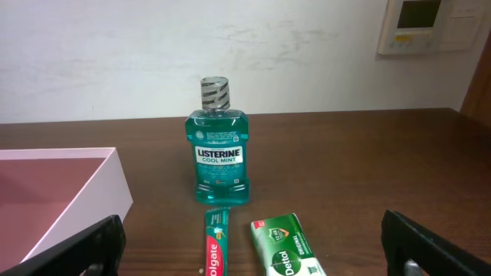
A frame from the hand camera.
hand lateral shift for the green packet at 287,256: 1.7 in to the right.
hand lateral shift for the mouthwash bottle: 1.3 in to the left.
gripper line to the green packet at 287,256, vertical (wrist cam): 5.6 in down.
